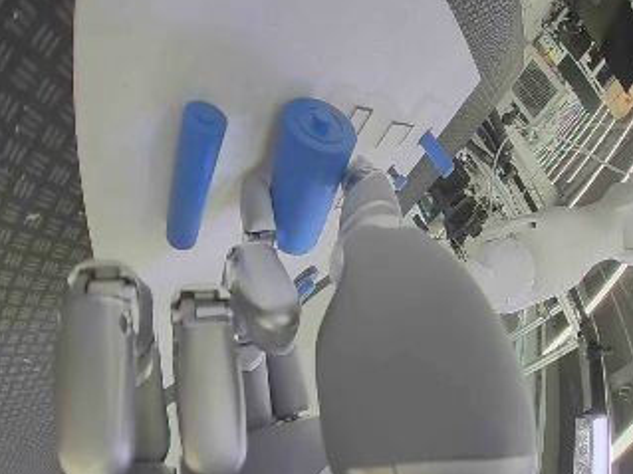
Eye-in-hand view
Need the thinner blue cylinder at (197, 173)'s length. I need it in metres. Digits only.

0.048

